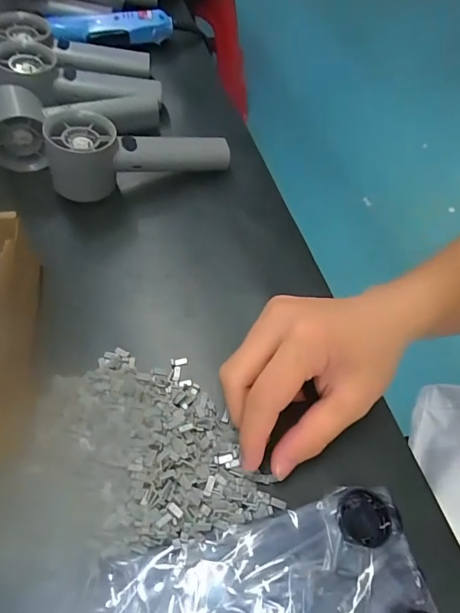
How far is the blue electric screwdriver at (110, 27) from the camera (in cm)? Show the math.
Opposite edges: (51, 34), (172, 25)
Real size across the view ≈ 14.7 cm
Size in pixels = √((172 − 51)² + (34 − 25)²) = 121 px
Focal length ≈ 420 px
Distance = focal length × real size ÷ size in pixels = 420 × 14.7 ÷ 121 = 51.0 cm
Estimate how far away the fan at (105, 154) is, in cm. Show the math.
Opposite edges: (45, 155), (230, 155)
Real size across the view ≈ 16.7 cm
Size in pixels = 230 − 45 = 185 px
Distance = focal length × real size ÷ size in pixels = 420 × 16.7 ÷ 185 = 37.9 cm
